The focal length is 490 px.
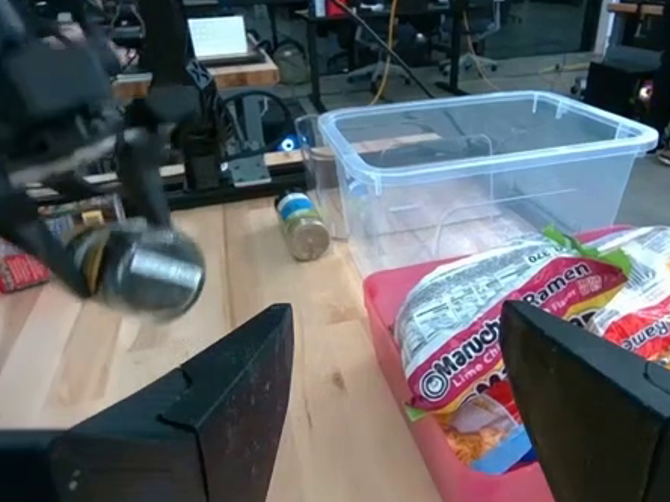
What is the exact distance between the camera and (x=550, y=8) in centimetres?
434.3

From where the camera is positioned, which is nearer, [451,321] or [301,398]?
[451,321]

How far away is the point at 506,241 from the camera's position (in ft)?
1.348

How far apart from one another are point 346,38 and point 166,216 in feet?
13.487

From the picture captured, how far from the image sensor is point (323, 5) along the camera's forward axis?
3534mm

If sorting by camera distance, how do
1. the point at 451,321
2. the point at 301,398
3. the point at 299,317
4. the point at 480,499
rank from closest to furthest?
the point at 480,499, the point at 451,321, the point at 301,398, the point at 299,317

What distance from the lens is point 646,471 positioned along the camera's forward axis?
2.61 inches

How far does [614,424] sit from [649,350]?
0.234m

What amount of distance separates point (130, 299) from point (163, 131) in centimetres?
11.9

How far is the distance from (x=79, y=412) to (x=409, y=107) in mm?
389

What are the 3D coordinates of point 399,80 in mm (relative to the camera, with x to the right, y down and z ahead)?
(544, -1436, 4138)

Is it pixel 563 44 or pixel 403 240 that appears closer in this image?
pixel 403 240

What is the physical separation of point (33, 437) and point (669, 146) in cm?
327.5

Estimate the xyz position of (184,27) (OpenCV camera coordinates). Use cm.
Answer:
(-17.5, -26.2, 58.8)

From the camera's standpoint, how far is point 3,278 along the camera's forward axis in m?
0.504

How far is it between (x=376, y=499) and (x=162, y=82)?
1.650 feet

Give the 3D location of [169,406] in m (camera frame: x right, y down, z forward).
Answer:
(-0.021, 0.020, 0.065)

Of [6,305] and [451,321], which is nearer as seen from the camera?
[451,321]

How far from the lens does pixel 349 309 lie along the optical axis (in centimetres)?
45.2

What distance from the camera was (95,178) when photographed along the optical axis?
729mm

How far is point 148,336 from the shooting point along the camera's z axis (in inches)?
17.29

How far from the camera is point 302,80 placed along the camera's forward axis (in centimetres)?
426.5

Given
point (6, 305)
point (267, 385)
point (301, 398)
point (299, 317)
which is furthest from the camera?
point (6, 305)
